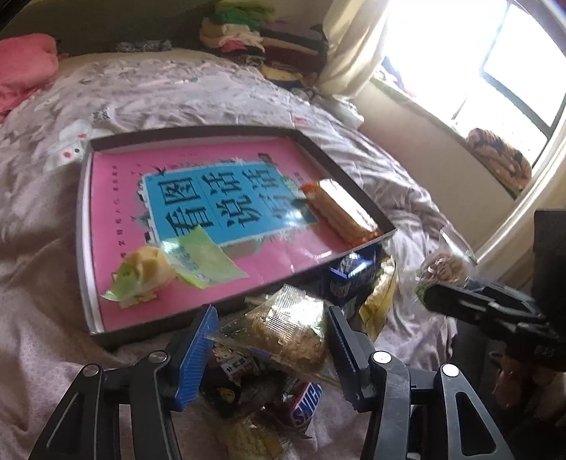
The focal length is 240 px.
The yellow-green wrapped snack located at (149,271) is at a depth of 13.1 cm.
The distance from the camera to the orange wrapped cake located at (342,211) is 25.4 cm.
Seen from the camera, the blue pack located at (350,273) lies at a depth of 17.0 cm.
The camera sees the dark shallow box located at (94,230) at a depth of 16.0 cm.
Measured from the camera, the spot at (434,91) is 159.9 cm away.
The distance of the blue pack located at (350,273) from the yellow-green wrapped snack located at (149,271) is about 13.8 cm.
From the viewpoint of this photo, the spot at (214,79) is 63.5 cm away.
